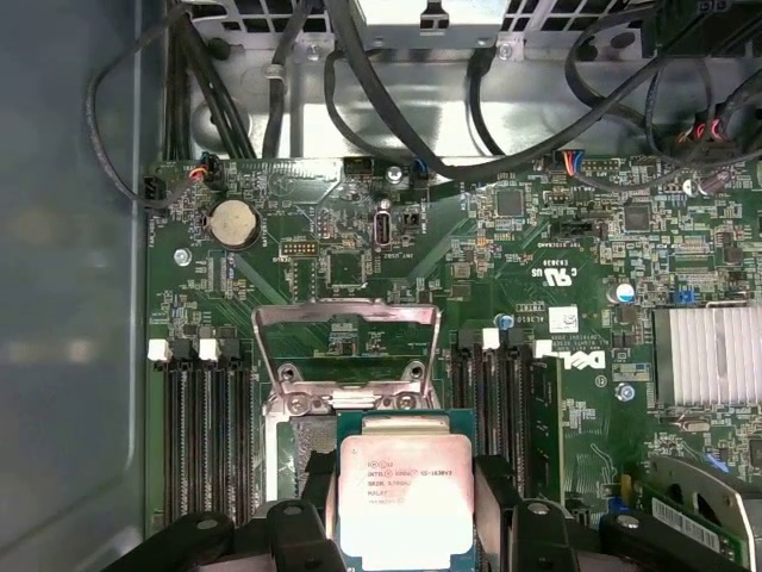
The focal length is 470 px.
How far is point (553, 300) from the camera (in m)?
0.213
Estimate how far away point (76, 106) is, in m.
0.168
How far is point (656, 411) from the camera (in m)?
0.210
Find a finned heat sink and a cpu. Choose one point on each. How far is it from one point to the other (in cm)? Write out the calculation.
Finned heat sink: at (709, 355), depth ≈ 20.3 cm
Cpu: at (407, 489), depth ≈ 14.5 cm
Difference in the image plane ≈ 13.8 cm
Depth difference = 20.3 - 14.5 = 5.8 cm
Distance = sqrt(difference in the image plane^2 + depth difference^2) = sqrt(13.8^2 + 5.8^2) = 15.0 cm
